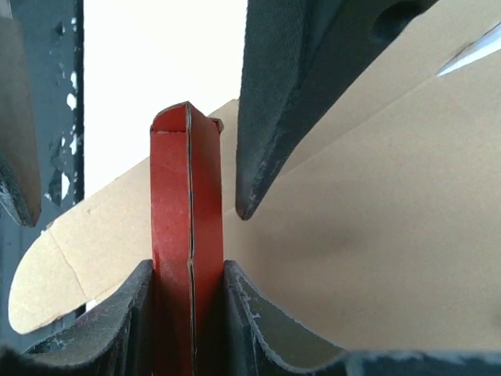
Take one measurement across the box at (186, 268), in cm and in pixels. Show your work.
Physical size ≈ 2.5 cm
Endpoints: (153, 269), (224, 267)
Apparent size = √((224 - 153)² + (269 - 267)²) = 71 px
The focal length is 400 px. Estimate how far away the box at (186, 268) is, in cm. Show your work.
Distance from the camera = focal length × physical size / apparent size = 400 × 2.5 / 71 = 14.1 cm
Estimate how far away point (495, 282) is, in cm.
21.2
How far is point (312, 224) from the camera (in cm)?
23.6
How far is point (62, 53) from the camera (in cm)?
29.1
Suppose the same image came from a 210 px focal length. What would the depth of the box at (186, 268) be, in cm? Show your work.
Distance from the camera = focal length × physical size / apparent size = 210 × 2.5 / 71 = 7.4 cm
